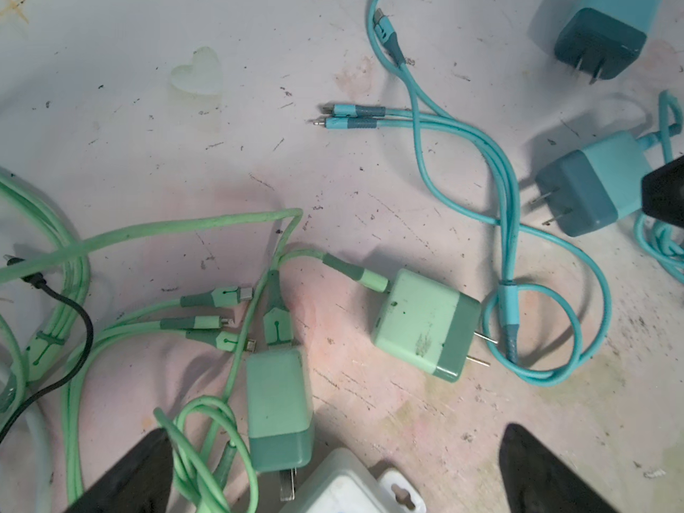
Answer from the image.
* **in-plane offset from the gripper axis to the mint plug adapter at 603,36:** 15.8 cm right; 9.1 cm up
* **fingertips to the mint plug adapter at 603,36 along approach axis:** 16.8 cm
